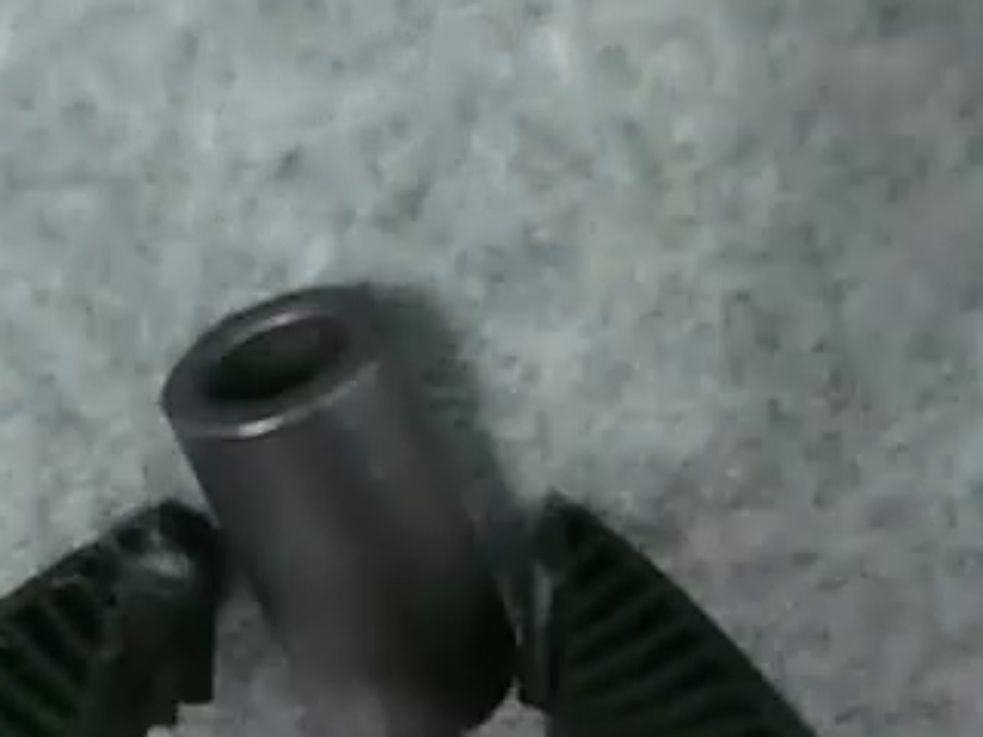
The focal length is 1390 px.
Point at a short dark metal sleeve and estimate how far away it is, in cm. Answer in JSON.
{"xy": [308, 440], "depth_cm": 10.0}
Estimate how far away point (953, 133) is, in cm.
10.3
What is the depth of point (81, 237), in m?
0.108
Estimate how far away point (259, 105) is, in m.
0.102
